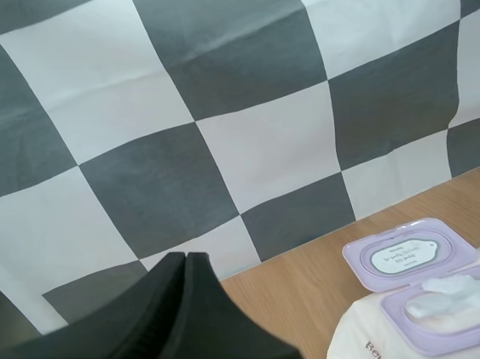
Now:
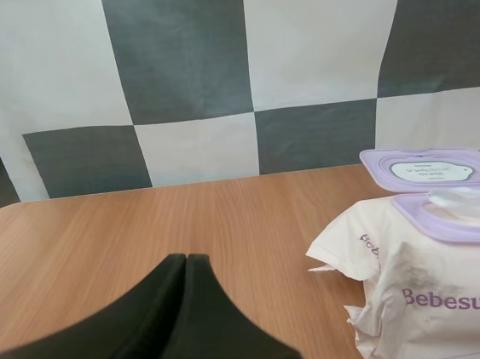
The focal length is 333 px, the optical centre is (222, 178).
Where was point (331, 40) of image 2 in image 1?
[288, 144]
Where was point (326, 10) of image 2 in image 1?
[276, 126]
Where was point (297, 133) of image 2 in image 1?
[282, 218]
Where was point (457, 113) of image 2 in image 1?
[411, 161]
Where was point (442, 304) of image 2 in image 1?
out of view
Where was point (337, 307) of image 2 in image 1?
out of view
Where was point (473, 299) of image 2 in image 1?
out of view
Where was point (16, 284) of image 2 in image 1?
out of view
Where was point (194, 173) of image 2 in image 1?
hidden
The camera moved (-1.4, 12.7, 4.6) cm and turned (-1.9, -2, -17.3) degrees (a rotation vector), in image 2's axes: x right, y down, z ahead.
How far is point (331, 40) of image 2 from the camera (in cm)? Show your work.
Match in image 1: (288, 144)
Lens distortion: small
Corrected for the turn = (288, 144) rotated by (1.9, 2, 17.3) degrees = (309, 156)
Disparity in y = 156 - 40 = 116 px
Pixels from centre = 156 - 178 = -22 px
Depth = (focal length * move down - pixels from centre * move ahead) / disparity = (333 * 12.7 - (-22) * 4.6) / 116 = (4229.1 - (-101.2)) / 116 = 4330.3 / 116 = 37.3 cm
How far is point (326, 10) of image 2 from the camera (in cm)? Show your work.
Match in image 1: (276, 126)
Lens distortion: small
Corrected for the turn = (276, 126) rotated by (1.9, 2, 17.3) degrees = (303, 135)
Disparity in y = 135 - 10 = 125 px
Pixels from centre = 135 - 178 = -43 px
Depth = (focal length * move down - pixels from centre * move ahead) / disparity = (333 * 12.7 - (-43) * 4.6) / 125 = (4229.1 - (-197.8)) / 125 = 4426.9 / 125 = 35.4 cm
